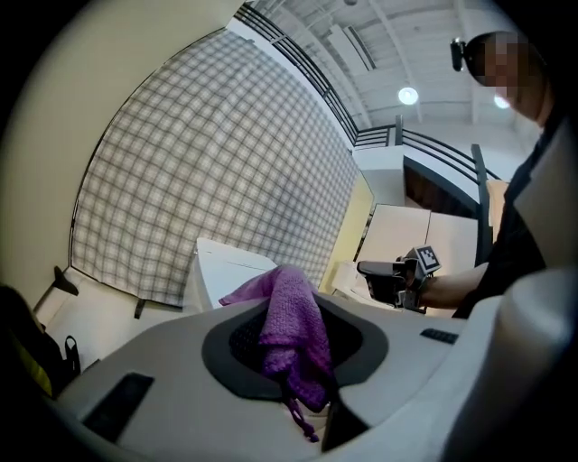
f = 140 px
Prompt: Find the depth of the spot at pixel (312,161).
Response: approximately 995 mm

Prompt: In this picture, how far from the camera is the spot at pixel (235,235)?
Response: approximately 736 mm

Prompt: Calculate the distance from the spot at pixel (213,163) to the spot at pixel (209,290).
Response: approximately 603 mm

